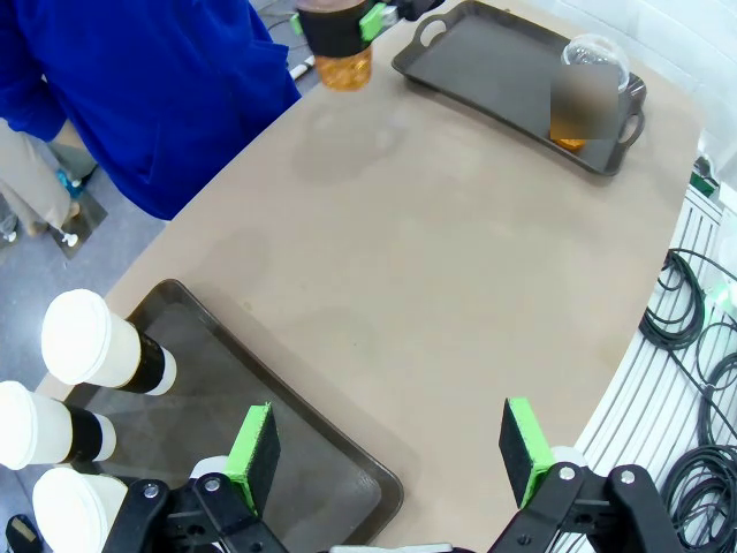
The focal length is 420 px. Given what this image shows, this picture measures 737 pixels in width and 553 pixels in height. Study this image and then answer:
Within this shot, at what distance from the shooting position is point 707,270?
0.599 metres

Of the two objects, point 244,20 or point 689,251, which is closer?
point 244,20

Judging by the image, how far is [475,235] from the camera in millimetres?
509

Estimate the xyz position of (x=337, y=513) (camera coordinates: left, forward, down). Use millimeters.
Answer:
(32, 398, 245)

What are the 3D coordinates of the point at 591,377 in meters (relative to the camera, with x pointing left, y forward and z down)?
(-0.261, 0.433, 0.111)

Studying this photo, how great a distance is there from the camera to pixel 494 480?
40.1 cm

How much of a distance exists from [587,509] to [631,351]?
61.8cm

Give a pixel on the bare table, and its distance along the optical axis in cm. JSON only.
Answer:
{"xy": [461, 289], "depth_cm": 48.4}

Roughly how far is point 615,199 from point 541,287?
0.191 metres

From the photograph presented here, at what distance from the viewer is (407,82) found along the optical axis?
618mm

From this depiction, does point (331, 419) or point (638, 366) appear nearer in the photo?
point (331, 419)

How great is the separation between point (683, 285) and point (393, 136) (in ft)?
1.897

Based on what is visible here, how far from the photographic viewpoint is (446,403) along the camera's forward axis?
43.8cm

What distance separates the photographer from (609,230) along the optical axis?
0.497m

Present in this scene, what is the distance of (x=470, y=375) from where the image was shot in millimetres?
448

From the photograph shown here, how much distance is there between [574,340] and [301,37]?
2.292 metres

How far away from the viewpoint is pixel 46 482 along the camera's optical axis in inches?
10.43

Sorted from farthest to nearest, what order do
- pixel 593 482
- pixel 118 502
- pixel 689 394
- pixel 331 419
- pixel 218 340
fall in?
pixel 689 394 → pixel 218 340 → pixel 331 419 → pixel 118 502 → pixel 593 482
